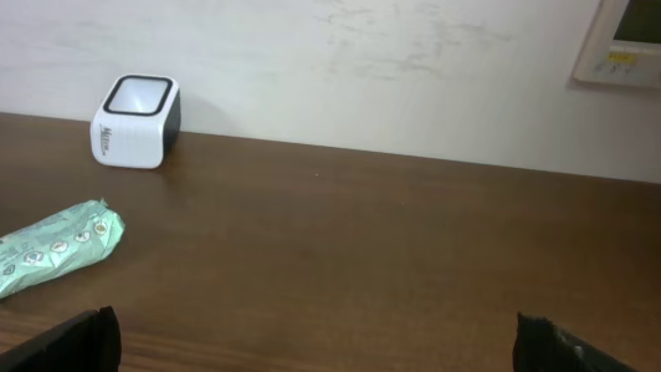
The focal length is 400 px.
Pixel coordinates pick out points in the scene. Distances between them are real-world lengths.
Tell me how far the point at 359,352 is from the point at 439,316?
8.4 centimetres

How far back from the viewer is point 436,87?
59.7 cm

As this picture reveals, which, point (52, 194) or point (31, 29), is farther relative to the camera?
point (31, 29)

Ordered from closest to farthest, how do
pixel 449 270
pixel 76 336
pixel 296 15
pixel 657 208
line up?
pixel 76 336
pixel 449 270
pixel 296 15
pixel 657 208

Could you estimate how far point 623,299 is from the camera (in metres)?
0.398

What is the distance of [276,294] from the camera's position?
0.343 metres

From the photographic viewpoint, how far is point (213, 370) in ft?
0.890

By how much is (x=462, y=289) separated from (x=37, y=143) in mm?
573

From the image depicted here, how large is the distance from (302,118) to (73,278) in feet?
1.268

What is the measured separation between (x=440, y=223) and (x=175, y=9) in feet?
1.490

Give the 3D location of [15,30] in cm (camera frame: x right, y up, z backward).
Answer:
(-46.3, 22.8, -56.2)

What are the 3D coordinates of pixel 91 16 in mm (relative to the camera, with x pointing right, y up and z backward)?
(-341, 241, -553)

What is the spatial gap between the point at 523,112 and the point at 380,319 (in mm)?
431

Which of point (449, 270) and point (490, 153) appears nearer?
point (449, 270)

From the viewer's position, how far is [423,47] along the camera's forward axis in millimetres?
571

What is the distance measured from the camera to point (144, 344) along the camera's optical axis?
0.282 metres

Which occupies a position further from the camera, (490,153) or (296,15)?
(490,153)

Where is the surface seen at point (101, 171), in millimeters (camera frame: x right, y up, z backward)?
(-289, 19, -491)

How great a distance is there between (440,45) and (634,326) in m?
0.395

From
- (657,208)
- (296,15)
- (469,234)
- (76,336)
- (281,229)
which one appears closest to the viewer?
(76,336)

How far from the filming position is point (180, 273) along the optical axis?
0.350 meters

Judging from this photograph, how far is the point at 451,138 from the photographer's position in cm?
63.4

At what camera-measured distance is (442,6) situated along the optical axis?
547 millimetres
